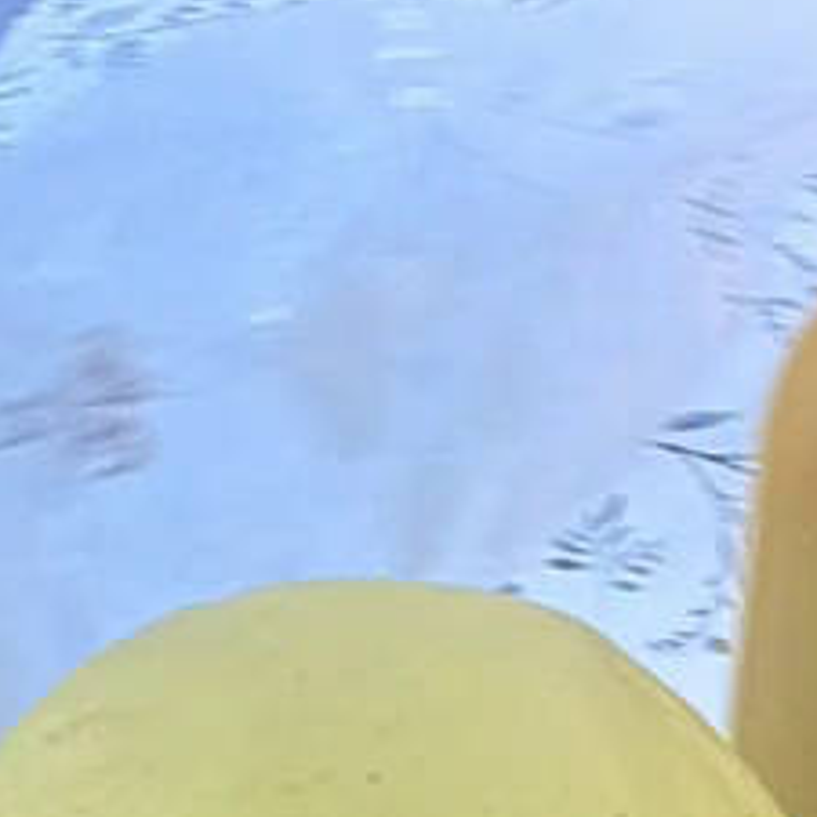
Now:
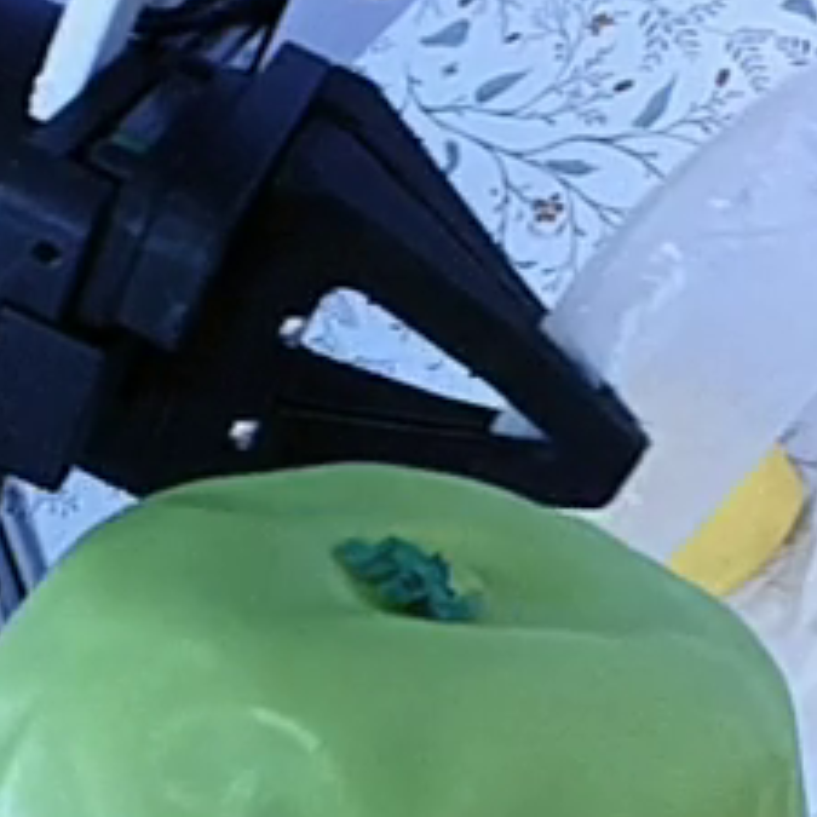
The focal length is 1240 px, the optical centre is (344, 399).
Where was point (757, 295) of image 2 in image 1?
out of view
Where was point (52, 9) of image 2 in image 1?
moved
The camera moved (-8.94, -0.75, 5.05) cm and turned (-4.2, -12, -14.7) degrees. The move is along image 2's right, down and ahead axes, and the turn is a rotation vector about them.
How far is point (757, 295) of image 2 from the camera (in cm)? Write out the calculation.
Same point in image 1: out of view, so can't triangulate
Depth by eye ≈ 19.5 cm
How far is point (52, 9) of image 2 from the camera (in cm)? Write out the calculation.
Same point in image 1: it moved, so can't triangulate
Depth by eye ≈ 18.5 cm
